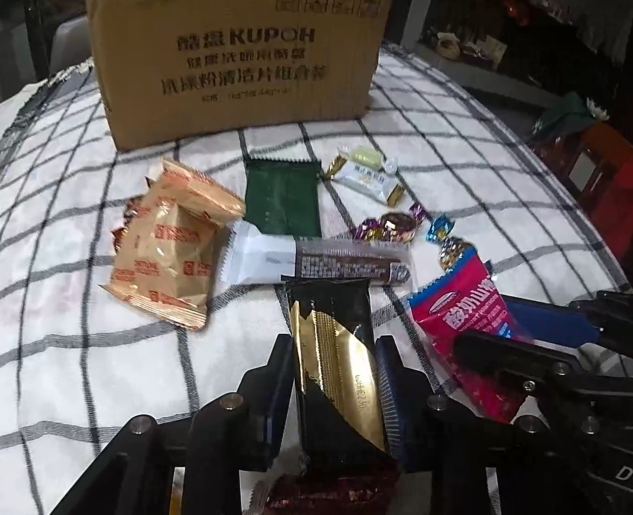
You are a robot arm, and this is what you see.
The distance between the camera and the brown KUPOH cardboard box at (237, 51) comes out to 0.188 metres.
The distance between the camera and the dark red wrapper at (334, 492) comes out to 0.080 metres.
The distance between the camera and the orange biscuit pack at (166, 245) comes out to 0.140 metres.
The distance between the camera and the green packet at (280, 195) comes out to 0.190 metres.
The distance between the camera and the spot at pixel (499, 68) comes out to 1.900 metres.
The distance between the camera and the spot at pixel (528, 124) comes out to 2.154 metres.
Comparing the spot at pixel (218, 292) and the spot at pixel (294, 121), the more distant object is the spot at pixel (294, 121).
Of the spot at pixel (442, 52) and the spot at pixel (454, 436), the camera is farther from the spot at pixel (442, 52).
